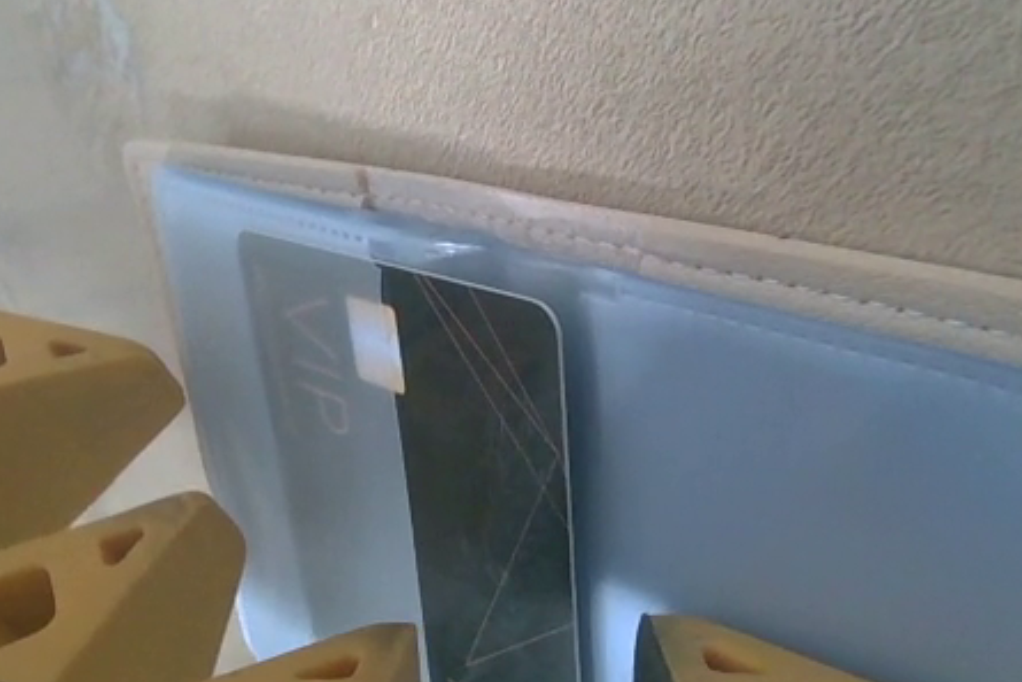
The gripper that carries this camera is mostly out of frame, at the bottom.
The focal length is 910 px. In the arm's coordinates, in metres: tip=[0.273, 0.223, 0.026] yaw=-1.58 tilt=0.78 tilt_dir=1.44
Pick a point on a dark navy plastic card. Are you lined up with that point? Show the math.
Dark navy plastic card: at (481, 478)
Spot straight below the gripper: (591, 620)
Error right in the picture: about -0.017 m
Error up in the picture: about 0.011 m
Picture right, in the arm's axes = (cos(yaw), sin(yaw)) = (cos(-1.58), sin(-1.58)) = (-0.009, -1.000)
Picture up, in the arm's axes = (-sin(yaw), cos(yaw)) = (1.000, -0.009)
Move = error right * picture right + error up * picture up = -0.017 * (-0.009, -1.000) + 0.011 * (1.000, -0.009) = (0.011, 0.017) m
Target = tip + move = (0.273, 0.223) + (0.011, 0.017) = (0.284, 0.240) m
Length of the move = sqrt(0.011^2 + 0.017^2) = 0.02025 m
Lined up (within 0.02 m)? 0.02025 >= 0.02, so no
